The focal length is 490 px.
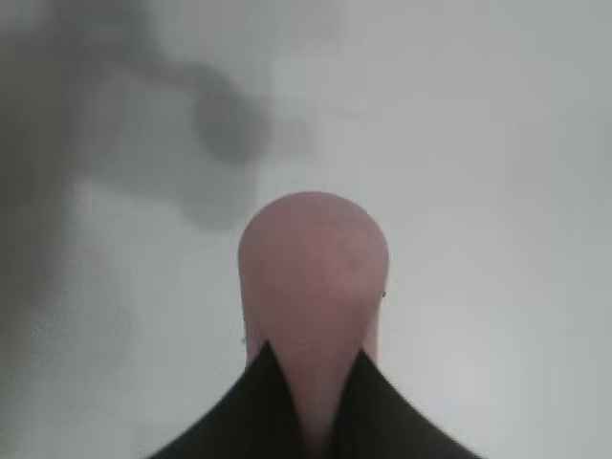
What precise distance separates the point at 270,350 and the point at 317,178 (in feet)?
0.614

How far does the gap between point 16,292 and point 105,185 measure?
78mm

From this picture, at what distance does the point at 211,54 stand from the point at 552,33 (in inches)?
7.41

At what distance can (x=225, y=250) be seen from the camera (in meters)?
0.278

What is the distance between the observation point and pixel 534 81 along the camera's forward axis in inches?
10.82

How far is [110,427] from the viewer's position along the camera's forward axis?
0.281m

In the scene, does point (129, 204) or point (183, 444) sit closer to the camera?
point (183, 444)

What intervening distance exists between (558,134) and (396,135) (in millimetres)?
91

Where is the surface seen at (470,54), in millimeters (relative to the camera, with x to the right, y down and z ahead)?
(90, -91, 274)

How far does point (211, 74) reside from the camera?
27.3cm

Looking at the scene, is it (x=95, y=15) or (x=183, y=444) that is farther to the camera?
(x=95, y=15)

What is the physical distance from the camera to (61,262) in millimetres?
277

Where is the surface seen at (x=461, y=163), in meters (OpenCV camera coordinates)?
(0.086, -0.031, 0.277)

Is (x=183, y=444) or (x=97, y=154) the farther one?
(x=97, y=154)

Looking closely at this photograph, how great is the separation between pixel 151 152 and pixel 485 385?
0.230 meters

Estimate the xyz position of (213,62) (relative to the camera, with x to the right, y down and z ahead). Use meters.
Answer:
(-0.053, -0.087, 0.273)

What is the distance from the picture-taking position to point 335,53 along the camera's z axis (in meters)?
0.273

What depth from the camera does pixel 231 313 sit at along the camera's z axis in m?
0.279

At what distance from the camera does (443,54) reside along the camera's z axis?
0.897 feet

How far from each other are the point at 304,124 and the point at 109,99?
10.8 centimetres

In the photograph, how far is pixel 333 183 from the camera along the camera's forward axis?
0.907 ft
